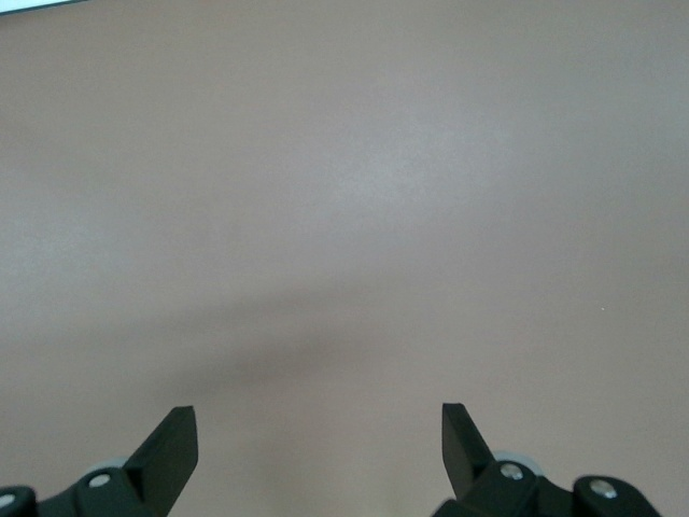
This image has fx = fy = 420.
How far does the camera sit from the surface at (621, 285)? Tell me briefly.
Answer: Close to 638 mm.
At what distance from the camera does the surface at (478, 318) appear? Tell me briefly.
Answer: Close to 643 mm.
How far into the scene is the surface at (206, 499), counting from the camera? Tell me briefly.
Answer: Estimated at 667 mm.
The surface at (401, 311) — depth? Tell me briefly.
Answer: Somewhere near 641 mm.
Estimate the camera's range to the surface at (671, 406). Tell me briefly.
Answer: The camera is 656 mm from the surface at (671, 406).
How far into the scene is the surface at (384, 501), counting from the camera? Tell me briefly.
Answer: 670 mm, roughly.
